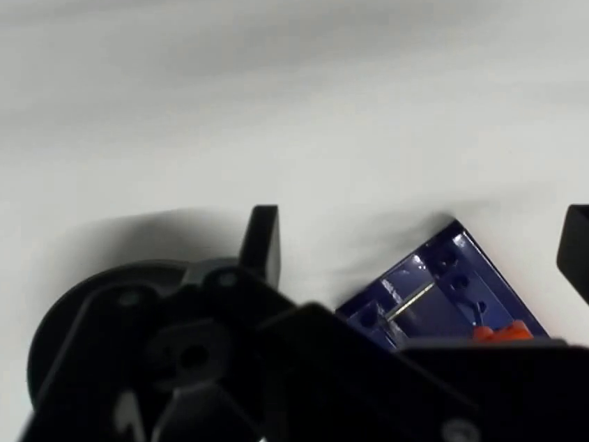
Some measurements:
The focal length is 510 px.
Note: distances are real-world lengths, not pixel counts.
Pixel [179, 199] and pixel [307, 67] sit about 13.0 cm from each other.
The depth of pixel [141, 51] is 35.7 cm.
A straight line from pixel [535, 206] to pixel [141, 51] would be 29.5 cm long.
The straight-line distance between pixel [250, 41] and pixel [58, 69] is 13.1 cm.
The camera's distance to pixel [535, 206] comes out to 35.1 cm.
Along the camera's viewing axis, pixel [58, 69] is 35.9 cm out.
